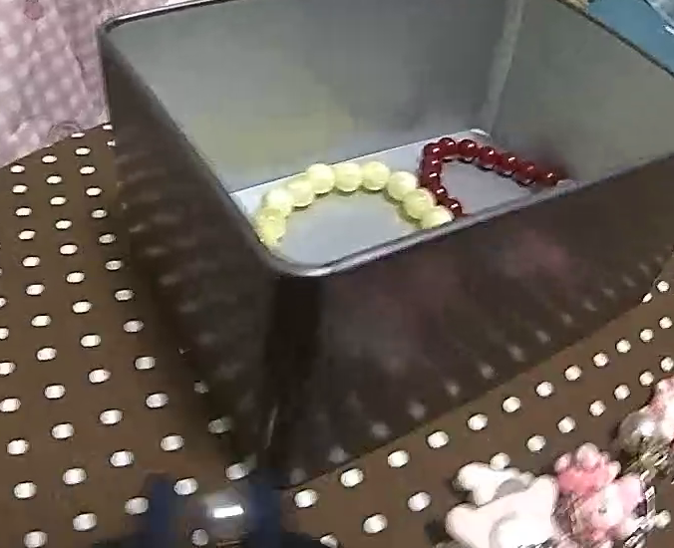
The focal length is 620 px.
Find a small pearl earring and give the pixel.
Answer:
[225, 519]

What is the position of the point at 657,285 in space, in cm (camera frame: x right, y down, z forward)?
(11.3, 0.1, 19.5)

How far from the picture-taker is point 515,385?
0.516 ft

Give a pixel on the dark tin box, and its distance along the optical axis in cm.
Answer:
(418, 308), 9.9 cm

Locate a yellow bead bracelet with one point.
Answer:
(346, 188)

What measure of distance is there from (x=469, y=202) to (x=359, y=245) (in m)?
0.04

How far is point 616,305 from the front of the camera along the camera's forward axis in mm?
166

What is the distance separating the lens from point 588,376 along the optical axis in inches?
6.42

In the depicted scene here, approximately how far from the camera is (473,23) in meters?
0.19

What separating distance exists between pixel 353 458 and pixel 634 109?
13.5 centimetres

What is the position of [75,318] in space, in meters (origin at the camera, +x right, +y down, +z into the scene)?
(-0.069, 0.011, 0.154)

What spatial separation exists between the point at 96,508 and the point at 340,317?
0.246 feet

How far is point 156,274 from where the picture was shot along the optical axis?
158mm

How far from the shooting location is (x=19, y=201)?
183mm

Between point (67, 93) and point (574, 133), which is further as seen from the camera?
point (67, 93)

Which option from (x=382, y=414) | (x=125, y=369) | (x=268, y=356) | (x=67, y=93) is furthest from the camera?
(x=67, y=93)

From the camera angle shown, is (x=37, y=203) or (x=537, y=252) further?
(x=37, y=203)

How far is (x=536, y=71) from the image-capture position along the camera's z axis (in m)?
0.20

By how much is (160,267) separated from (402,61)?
0.10 metres

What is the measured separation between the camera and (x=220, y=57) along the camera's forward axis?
0.498 feet
